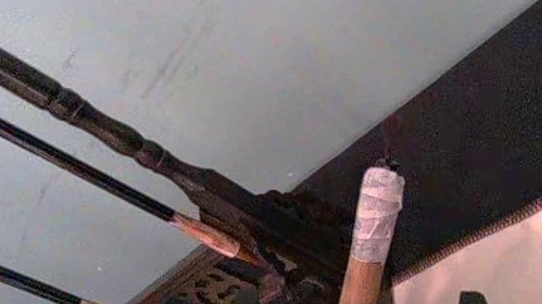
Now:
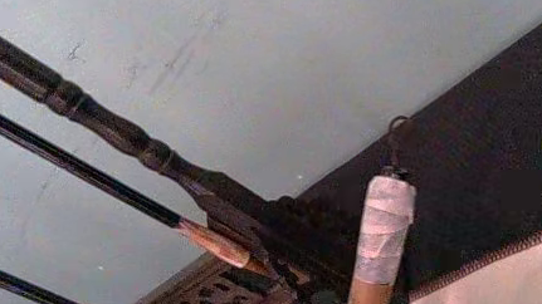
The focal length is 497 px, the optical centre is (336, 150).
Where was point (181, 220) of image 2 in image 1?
[175, 214]
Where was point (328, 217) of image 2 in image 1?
[314, 209]
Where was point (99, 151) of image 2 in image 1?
[98, 152]
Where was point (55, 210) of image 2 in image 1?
[56, 213]
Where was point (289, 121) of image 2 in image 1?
[278, 120]
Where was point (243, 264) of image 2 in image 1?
[234, 254]
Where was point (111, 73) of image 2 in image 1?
[105, 79]
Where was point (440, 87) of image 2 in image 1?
[420, 83]
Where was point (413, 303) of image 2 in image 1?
[395, 287]
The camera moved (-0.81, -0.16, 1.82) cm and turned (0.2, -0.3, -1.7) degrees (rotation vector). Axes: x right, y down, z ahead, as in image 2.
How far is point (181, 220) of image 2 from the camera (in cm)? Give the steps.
Match in image 1: (175, 214)
Lens distortion: small
Without the rotation = (175, 214) rotated by (-0.2, 0.3, 1.7) degrees = (176, 211)
Disparity in y = 211 − 220 = -9 px, too small to triangulate
Estimated depth ≈ 22.0 cm
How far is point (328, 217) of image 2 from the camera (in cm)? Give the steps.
Match in image 1: (314, 209)
Lens distortion: small
Without the rotation = (314, 209) rotated by (-0.2, 0.3, 1.7) degrees = (315, 210)
Disparity in x = 315 − 328 = -13 px
Pixels from centre = 315 − 336 = -21 px
Depth = (focal length × move right − pixels from centre × move ahead) / disparity = (497 × (-0.81) − (-21) × 1.82) / (-13) = (-402.57 − (-38.22)) / (-13) = -364.35 / (-13) = 28.0 cm
